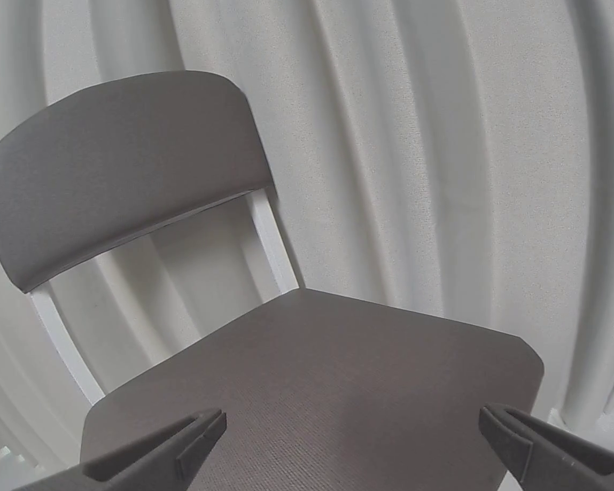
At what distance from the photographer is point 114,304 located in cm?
44.4

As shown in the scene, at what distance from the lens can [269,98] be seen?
35.2cm

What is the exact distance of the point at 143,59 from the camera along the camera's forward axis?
0.351m

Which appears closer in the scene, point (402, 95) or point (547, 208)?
point (402, 95)

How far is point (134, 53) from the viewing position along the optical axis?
34.1 centimetres

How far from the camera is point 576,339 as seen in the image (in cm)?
35.2

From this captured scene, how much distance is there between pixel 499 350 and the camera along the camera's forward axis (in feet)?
0.598

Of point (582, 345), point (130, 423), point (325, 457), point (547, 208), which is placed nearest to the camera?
point (325, 457)

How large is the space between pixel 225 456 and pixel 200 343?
0.202 m

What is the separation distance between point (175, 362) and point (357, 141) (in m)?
0.370

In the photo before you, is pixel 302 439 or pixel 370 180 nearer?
pixel 302 439

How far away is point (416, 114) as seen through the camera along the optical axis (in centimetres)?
23.3

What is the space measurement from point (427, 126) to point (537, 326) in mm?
347

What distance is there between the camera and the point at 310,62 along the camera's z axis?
0.317 m

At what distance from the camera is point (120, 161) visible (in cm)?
30.7

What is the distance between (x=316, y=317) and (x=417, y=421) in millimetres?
198

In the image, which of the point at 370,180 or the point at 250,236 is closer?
the point at 370,180

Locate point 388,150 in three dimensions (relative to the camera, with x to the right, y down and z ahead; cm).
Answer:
(8.5, -10.4, 28.3)

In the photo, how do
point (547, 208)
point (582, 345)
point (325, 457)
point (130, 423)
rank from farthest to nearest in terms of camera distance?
point (582, 345)
point (547, 208)
point (130, 423)
point (325, 457)

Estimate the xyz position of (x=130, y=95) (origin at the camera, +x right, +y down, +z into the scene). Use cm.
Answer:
(-23.4, -19.7, 31.3)

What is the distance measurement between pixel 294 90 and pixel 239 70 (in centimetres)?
10.6

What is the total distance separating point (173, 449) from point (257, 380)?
199 millimetres

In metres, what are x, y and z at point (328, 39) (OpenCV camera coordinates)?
(0.020, -0.261, 0.307)
